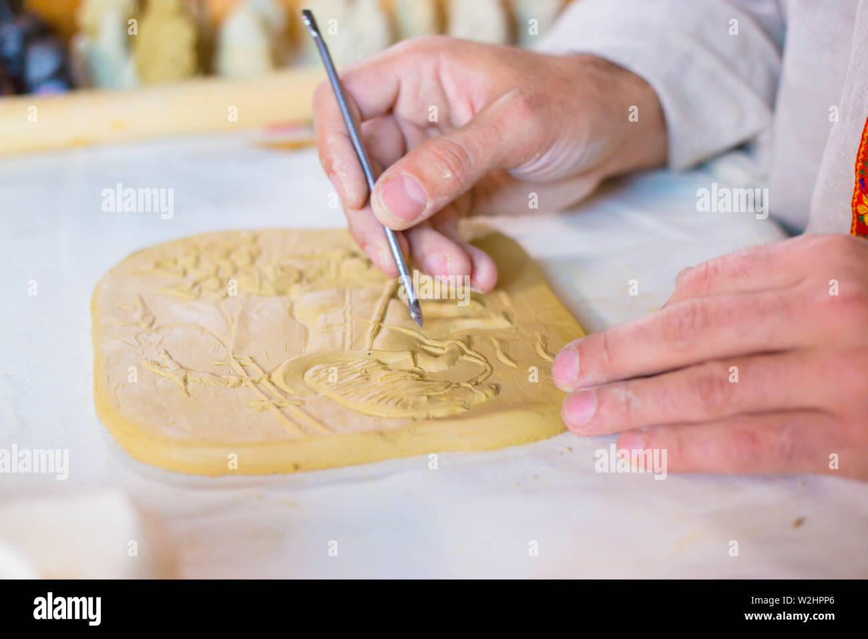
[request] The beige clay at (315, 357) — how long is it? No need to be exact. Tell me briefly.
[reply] Roughly 19 centimetres.
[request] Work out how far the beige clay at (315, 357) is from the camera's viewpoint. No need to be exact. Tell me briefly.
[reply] Roughly 45 centimetres.
